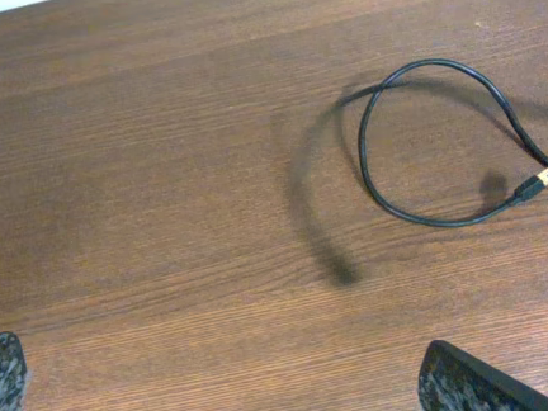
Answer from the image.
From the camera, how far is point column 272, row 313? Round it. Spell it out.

thirty-three centimetres

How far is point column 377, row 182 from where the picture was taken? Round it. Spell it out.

thirty-eight centimetres

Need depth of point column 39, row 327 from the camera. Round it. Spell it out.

thirty-three centimetres

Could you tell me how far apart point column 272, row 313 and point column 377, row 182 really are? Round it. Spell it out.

fifteen centimetres

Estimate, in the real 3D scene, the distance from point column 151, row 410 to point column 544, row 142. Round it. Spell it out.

forty-one centimetres

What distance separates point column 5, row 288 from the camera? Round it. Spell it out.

thirty-four centimetres

